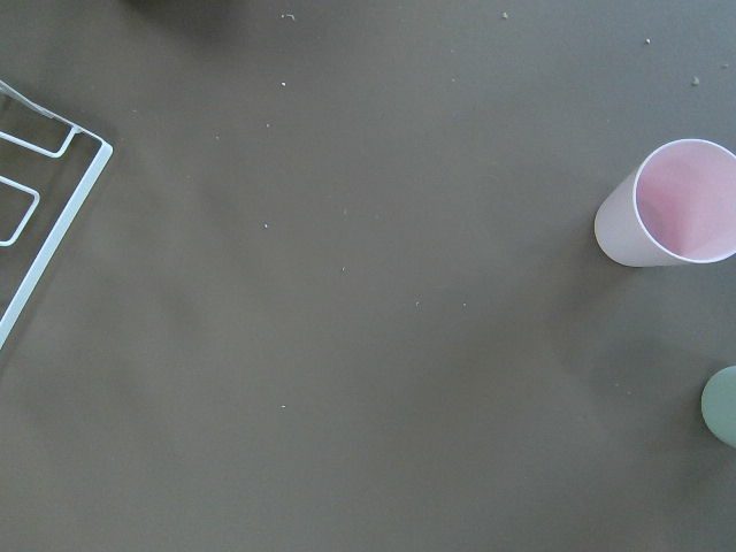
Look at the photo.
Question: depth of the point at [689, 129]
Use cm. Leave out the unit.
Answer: 41.2

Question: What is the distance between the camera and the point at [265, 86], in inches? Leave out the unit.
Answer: 16.2

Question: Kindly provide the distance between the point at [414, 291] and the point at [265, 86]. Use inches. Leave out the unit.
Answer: 7.7

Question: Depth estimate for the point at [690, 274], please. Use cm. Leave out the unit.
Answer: 39.9

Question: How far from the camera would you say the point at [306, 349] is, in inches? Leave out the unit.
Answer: 15.4

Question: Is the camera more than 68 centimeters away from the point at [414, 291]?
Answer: no

